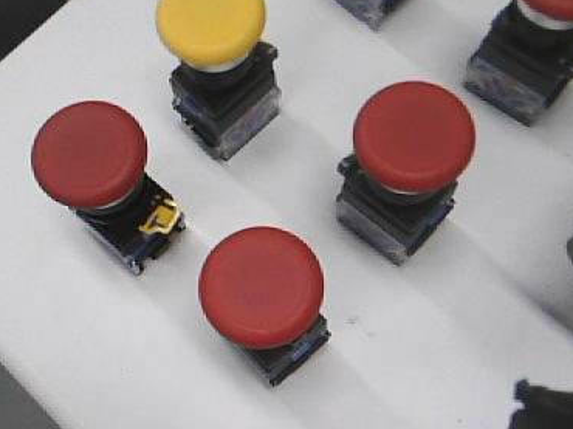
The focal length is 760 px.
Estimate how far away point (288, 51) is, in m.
0.338
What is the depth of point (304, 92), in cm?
33.1
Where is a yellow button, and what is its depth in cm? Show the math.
Location: (211, 10)
Edges: (157, 17), (264, 17)
Apparent span = 264 - 157 = 107 px
True span: about 3.6 cm
Depth = focal length * true span / apparent span = 760 * 3.6 / 107 = 25.6 cm
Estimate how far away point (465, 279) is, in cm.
30.0
